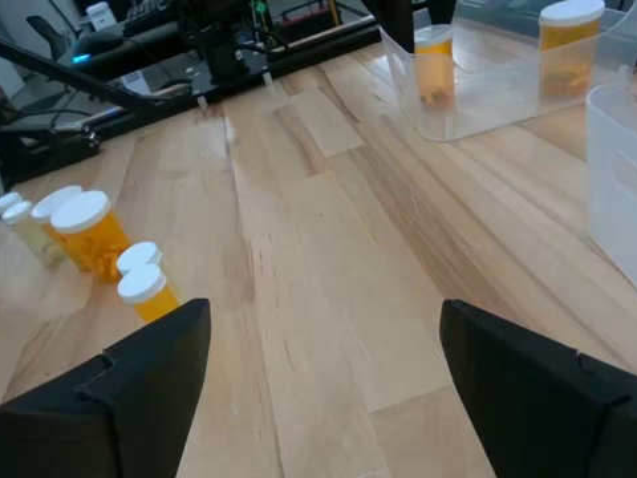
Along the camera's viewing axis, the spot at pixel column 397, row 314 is 10.0 inches out.
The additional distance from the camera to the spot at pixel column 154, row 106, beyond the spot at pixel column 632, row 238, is 17.1 inches.
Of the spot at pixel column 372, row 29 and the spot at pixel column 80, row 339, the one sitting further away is the spot at pixel column 372, row 29.
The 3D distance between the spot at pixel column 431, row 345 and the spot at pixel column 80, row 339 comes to 9.7 inches.
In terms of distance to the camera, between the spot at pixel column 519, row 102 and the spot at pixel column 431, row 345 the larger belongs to the spot at pixel column 519, row 102.
